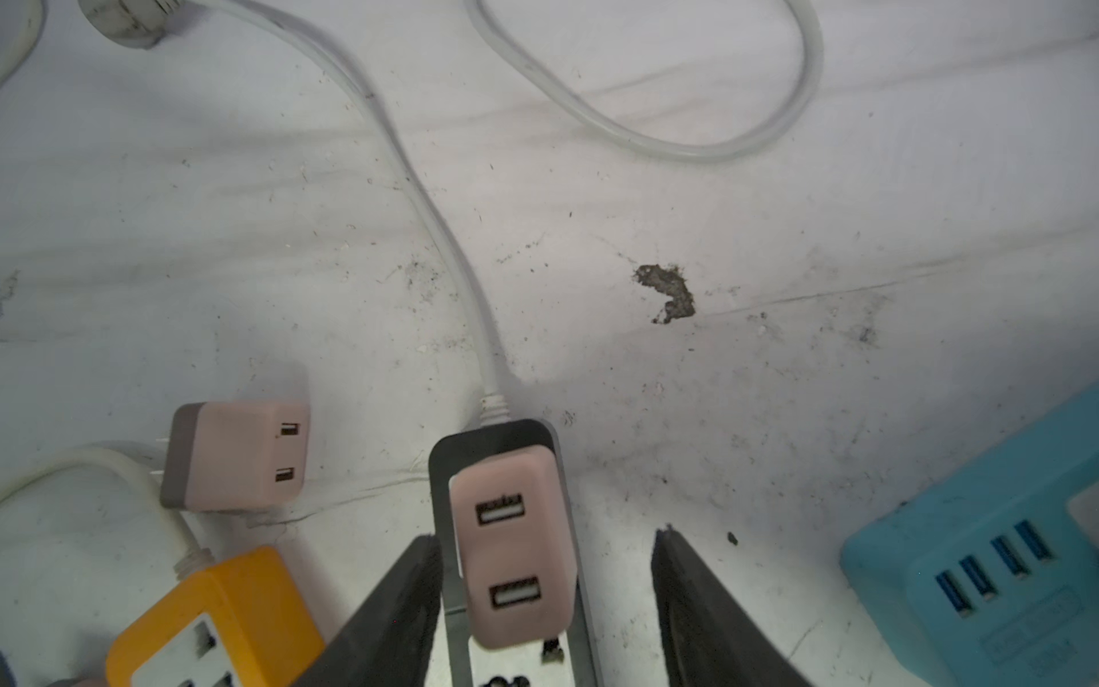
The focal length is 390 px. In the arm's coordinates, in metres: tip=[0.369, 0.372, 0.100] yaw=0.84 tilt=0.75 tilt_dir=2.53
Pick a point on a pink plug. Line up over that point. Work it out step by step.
Pink plug: at (511, 552)
Going straight down, the gripper lands at: (538, 551)
Error right in the picture ≈ -0.008 m
Error up in the picture ≈ 0.000 m
Picture right, in the arm's axes = (cos(yaw), sin(yaw)) = (cos(0.84), sin(0.84)) = (0.667, 0.745)
Picture up, in the arm's axes = (-sin(yaw), cos(yaw)) = (-0.745, 0.667)
Move = error right × picture right + error up × picture up = -0.008 × (0.667, 0.745) + 0.000 × (-0.745, 0.667) = (-0.005, -0.006) m
Target = tip + move = (0.369, 0.372) + (-0.005, -0.006) = (0.364, 0.366) m
Distance to move = √((-0.005)² + (-0.006)²) = 0.008 m
Lined up before moving (within 0.02 m)? 0.008 < 0.02, so yes
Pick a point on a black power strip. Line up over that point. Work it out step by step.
Black power strip: at (499, 431)
Going straight down, the gripper lands at: (538, 551)
Error right in the picture ≈ -0.020 m
Error up in the picture ≈ 0.029 m
Picture right, in the arm's axes = (cos(yaw), sin(yaw)) = (cos(0.84), sin(0.84)) = (0.667, 0.745)
Picture up, in the arm's axes = (-sin(yaw), cos(yaw)) = (-0.745, 0.667)
Move = error right × picture right + error up × picture up = -0.020 × (0.667, 0.745) + 0.029 × (-0.745, 0.667) = (-0.035, 0.004) m
Target = tip + move = (0.369, 0.372) + (-0.035, 0.004) = (0.334, 0.376) m
Distance to move = √((-0.035)² + 0.004²) = 0.035 m
Lined up before moving (within 0.02 m)? 0.035 ≥ 0.02, so no
